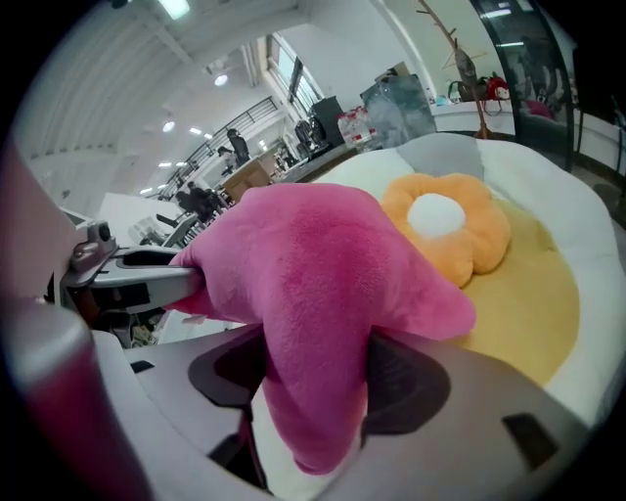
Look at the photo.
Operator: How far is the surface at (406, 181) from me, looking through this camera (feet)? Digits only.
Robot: 1.0
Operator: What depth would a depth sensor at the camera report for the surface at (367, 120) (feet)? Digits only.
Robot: 5.1
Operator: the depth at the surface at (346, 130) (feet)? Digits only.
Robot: 5.9
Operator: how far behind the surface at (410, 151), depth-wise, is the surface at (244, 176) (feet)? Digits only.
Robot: 4.4
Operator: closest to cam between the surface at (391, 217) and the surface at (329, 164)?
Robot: surface at (391, 217)
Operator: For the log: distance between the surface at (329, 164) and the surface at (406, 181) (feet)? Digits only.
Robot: 6.6
